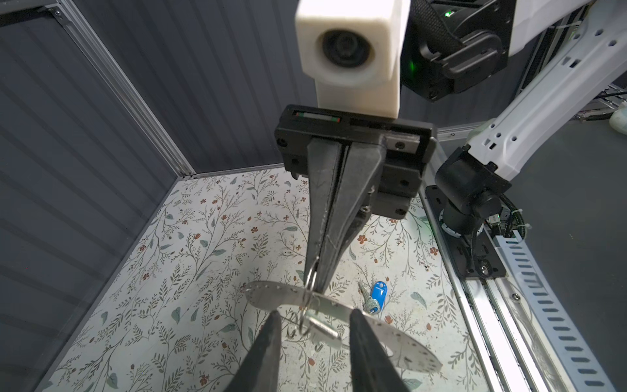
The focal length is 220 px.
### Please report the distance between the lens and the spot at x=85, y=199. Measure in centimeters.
About 50.0 cm

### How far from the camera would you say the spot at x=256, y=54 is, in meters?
About 0.522 m

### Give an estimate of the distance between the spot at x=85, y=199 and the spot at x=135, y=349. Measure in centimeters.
About 33.7 cm

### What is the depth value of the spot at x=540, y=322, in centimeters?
About 30.6 cm

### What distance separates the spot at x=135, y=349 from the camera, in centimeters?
About 39.4 cm

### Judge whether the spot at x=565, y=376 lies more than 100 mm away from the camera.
Yes

